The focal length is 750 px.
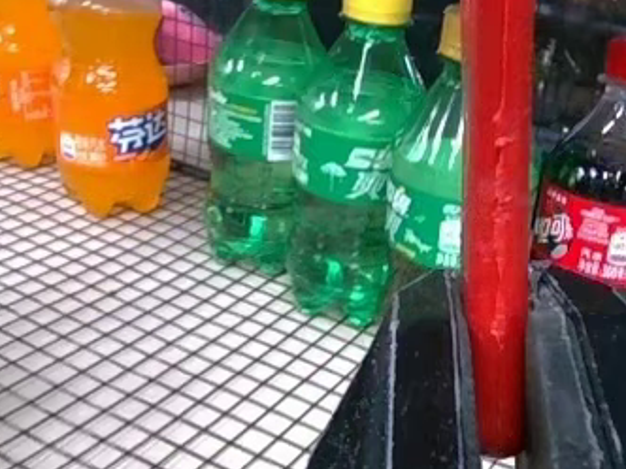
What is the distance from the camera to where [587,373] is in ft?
0.228

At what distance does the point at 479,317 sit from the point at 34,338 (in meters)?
0.286

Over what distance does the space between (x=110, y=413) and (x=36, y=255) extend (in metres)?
0.135

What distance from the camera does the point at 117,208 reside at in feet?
1.445

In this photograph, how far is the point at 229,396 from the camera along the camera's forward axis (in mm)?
305

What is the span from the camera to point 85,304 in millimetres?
358

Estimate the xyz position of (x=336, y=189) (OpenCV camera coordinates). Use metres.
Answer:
(0.011, -0.020, 0.326)

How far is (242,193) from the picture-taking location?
0.374 m

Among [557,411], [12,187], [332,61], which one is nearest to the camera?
[557,411]

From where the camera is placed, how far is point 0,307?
348 millimetres

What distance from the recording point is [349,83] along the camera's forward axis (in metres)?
0.323

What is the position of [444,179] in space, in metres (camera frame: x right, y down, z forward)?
(0.049, -0.021, 0.277)

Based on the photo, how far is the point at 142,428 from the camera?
0.283 metres

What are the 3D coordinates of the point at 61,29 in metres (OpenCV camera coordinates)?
(-0.129, -0.107, 0.403)

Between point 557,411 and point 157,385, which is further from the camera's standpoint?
point 157,385

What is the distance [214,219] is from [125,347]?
0.294ft

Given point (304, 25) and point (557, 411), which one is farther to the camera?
point (304, 25)

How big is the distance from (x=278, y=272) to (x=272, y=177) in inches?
2.25

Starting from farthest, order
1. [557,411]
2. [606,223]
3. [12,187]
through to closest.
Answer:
[12,187], [606,223], [557,411]

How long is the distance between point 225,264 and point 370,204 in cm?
10.9

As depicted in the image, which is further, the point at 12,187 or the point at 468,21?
the point at 12,187

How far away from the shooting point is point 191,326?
34.9 centimetres

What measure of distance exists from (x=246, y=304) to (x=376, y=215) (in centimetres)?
8.5
